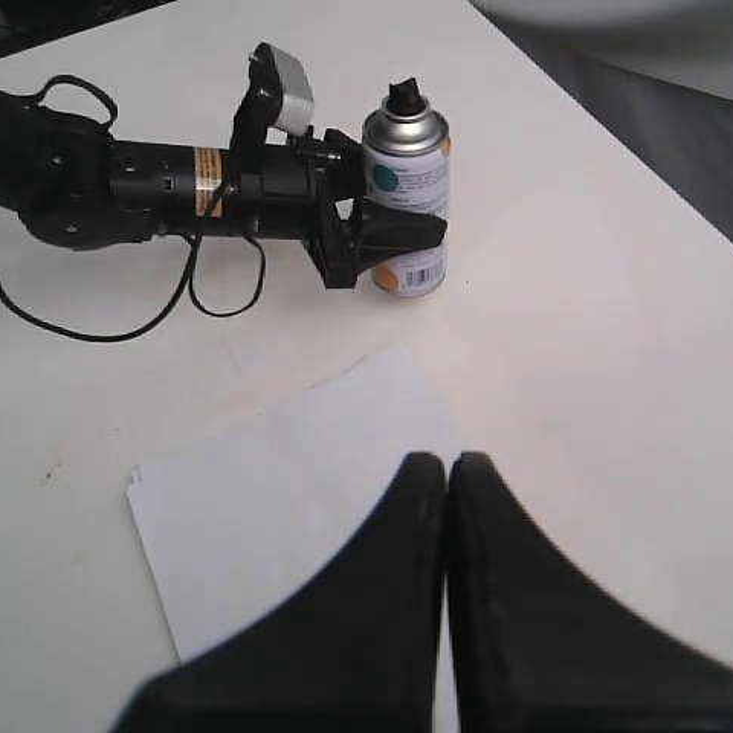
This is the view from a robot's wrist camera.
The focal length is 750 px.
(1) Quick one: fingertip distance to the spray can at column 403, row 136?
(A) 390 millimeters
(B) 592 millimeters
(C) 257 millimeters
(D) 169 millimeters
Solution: A
